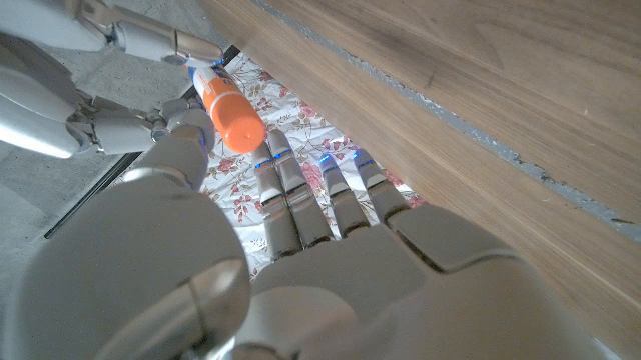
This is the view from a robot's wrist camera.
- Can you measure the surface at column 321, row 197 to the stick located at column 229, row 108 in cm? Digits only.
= 40.9
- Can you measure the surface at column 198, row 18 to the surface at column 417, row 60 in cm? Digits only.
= 80.8
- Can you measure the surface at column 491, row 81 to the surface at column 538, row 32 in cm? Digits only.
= 4.5
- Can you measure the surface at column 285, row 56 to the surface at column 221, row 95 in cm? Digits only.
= 38.0
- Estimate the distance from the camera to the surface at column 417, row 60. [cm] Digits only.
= 22.8
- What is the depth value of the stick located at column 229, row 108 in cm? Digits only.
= 14.1
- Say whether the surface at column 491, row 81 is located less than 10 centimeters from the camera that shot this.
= no
